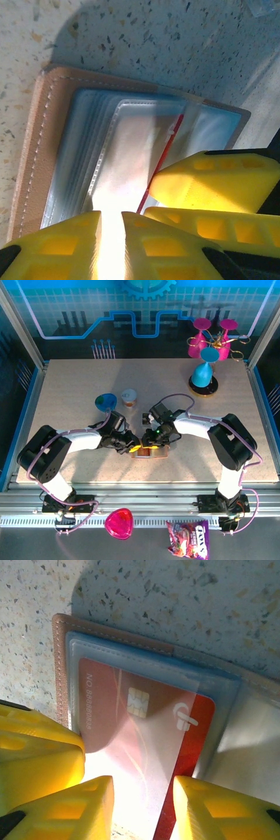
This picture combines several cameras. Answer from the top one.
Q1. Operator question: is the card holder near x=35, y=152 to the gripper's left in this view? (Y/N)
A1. Y

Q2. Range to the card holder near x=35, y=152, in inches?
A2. It's 2.8 inches away.

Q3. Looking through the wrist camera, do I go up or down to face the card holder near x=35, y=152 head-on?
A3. It has to go up to point at the card holder near x=35, y=152.

